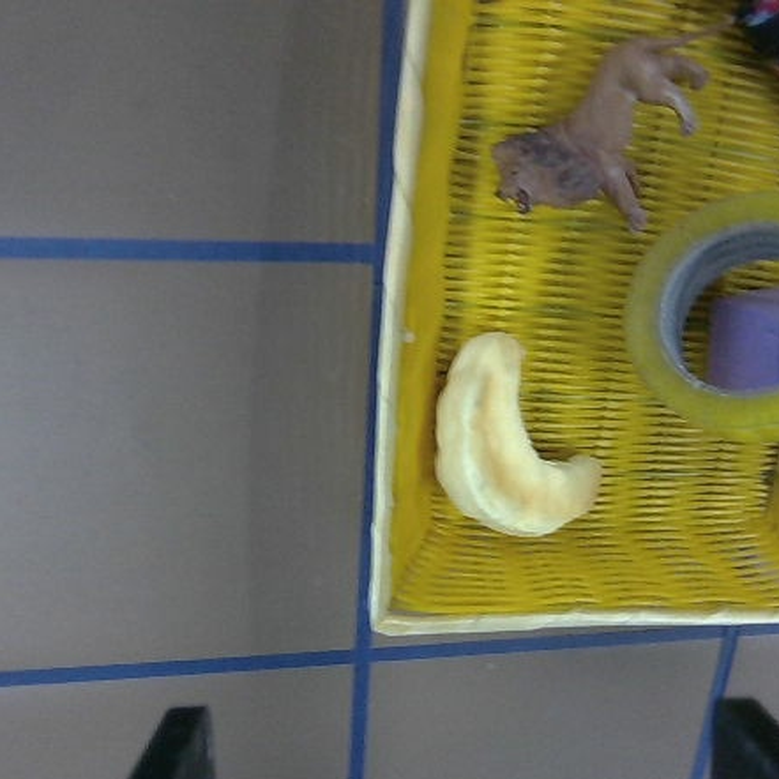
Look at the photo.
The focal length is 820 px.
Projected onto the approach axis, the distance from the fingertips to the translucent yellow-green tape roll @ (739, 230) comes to 0.23 meters.
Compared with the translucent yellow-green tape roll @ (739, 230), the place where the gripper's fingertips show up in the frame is lower.
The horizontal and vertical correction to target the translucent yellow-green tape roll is 0.14 meters to the right and 0.12 meters up.
